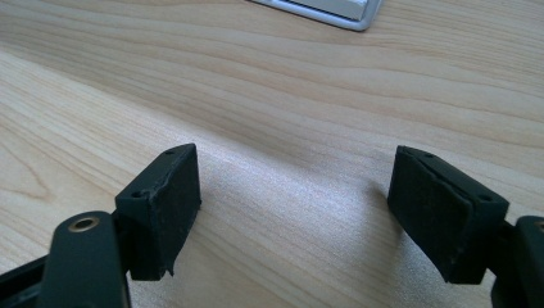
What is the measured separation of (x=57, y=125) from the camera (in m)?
0.122

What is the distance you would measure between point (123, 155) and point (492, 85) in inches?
6.77

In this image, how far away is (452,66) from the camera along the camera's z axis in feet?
0.457

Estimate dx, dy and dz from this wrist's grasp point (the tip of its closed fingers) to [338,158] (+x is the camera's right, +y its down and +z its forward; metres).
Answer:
(0.019, -0.005, 0.003)

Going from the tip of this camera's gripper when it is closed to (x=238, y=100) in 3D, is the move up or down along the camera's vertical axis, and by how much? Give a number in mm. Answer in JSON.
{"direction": "up", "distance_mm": 31}

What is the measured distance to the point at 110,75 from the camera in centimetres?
13.6

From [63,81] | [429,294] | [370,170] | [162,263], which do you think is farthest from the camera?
[63,81]

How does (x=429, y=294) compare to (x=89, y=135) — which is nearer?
(x=429, y=294)

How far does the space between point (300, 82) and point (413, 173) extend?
0.236ft

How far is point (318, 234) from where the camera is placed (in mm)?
100

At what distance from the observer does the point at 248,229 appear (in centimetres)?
10.1

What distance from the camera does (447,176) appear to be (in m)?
0.070

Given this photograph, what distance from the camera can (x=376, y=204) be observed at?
10.6 cm

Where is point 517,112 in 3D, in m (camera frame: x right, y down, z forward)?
(0.112, -0.019, 0.126)

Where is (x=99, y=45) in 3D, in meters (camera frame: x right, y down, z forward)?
(-0.090, -0.057, 0.145)

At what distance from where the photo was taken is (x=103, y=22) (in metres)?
0.153

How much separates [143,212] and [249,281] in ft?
0.158

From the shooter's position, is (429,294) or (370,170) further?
(370,170)

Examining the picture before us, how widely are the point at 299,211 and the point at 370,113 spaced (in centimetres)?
5.6

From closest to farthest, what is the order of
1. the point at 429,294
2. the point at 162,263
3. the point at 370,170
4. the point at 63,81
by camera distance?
the point at 162,263
the point at 429,294
the point at 370,170
the point at 63,81

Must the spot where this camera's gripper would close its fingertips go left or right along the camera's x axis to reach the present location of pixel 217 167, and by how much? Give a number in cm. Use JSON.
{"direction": "left", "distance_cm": 3.1}

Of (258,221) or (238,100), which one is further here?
(238,100)

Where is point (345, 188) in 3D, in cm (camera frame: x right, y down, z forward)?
(2.9, 1.3, 10.9)

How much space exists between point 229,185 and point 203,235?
21 millimetres

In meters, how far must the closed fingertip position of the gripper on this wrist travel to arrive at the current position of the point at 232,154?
0.026

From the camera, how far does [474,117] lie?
12.5cm

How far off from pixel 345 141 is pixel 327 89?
0.029 metres
